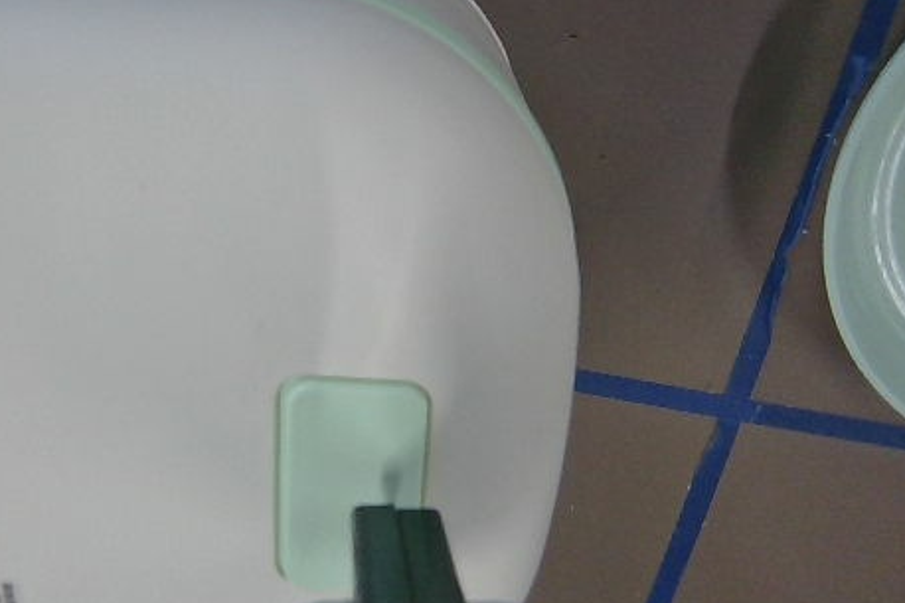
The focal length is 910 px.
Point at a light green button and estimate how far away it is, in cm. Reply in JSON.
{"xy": [352, 445], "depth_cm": 15.6}
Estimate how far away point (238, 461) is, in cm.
15.9
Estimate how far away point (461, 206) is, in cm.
14.6
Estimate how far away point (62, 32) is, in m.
0.146
